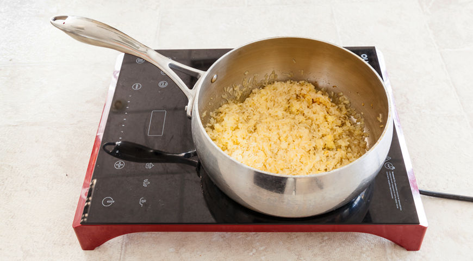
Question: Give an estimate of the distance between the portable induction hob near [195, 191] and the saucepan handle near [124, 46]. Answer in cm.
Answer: Roughly 16.3 centimeters in a straight line.

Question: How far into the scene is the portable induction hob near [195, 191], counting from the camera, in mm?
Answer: Its depth is about 640 millimeters.

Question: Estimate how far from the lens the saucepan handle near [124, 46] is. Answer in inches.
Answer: Maybe 24.9 inches.

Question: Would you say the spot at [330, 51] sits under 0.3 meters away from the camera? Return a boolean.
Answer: False

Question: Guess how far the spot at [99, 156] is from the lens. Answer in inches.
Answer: I'd estimate 26.2 inches.

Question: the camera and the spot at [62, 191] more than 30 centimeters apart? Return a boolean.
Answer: True

